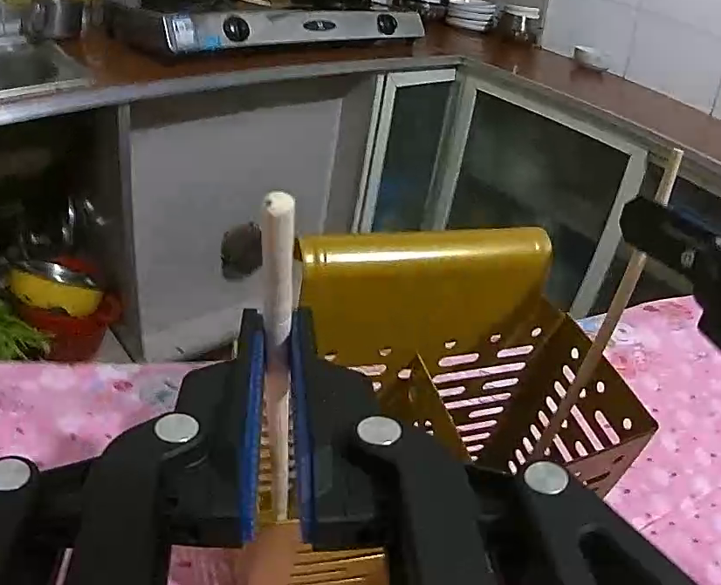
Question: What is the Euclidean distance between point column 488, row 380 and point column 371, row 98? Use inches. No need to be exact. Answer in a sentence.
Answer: Measured in 3D, the distance from point column 488, row 380 to point column 371, row 98 is 41 in.

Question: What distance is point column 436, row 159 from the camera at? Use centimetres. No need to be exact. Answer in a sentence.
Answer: Point column 436, row 159 appears at a camera distance of 149 cm.

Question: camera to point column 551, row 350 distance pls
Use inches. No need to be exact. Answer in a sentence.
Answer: Point column 551, row 350 sits 9 in from the camera.

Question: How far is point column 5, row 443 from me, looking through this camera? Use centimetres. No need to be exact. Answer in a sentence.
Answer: From where the picture was taken, point column 5, row 443 is about 26 cm away.

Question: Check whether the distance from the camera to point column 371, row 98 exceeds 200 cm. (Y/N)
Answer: N

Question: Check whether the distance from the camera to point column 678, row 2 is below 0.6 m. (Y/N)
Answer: N

